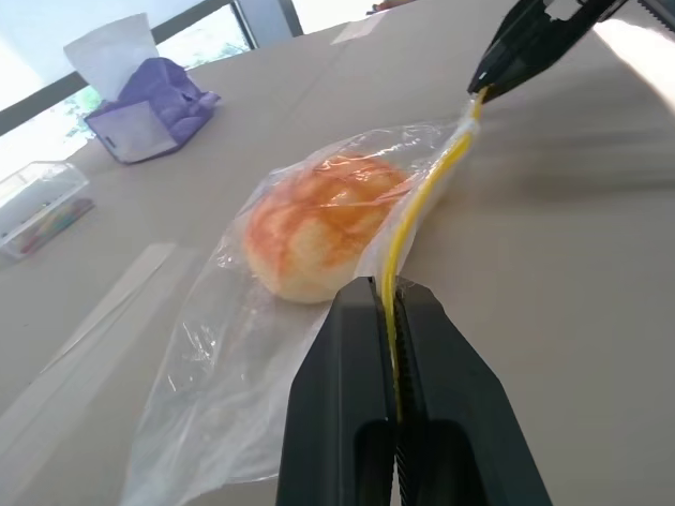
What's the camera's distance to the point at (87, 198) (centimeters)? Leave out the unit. 42.1
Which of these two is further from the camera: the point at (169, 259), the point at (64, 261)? point at (64, 261)
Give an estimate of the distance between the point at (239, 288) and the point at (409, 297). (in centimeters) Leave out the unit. 16.3
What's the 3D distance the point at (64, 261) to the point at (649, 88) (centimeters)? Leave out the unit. 43.1
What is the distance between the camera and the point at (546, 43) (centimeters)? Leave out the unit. 21.0
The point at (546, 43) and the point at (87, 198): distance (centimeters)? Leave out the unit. 41.7
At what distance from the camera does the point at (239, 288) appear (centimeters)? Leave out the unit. 23.0
